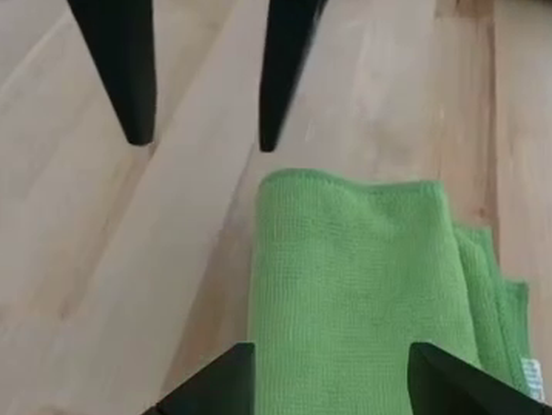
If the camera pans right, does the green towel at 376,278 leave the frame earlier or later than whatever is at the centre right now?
later
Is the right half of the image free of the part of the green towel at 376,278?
no
